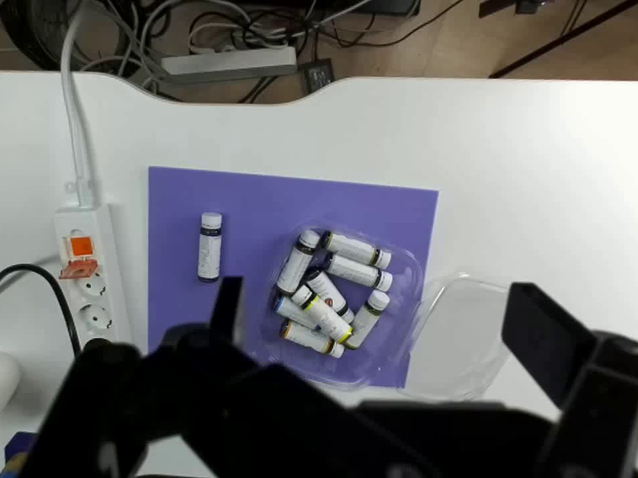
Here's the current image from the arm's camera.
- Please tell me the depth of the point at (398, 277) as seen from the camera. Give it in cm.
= 58.8
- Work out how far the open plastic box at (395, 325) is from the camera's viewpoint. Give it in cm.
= 60.8
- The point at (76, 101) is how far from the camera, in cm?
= 50.4
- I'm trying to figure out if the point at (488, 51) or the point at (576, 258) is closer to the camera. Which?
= point at (576, 258)
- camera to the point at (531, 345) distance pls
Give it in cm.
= 14.8
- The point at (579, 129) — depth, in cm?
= 55.4
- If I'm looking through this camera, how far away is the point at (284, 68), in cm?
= 123.2
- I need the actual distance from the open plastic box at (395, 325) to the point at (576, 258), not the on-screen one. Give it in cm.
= 22.7
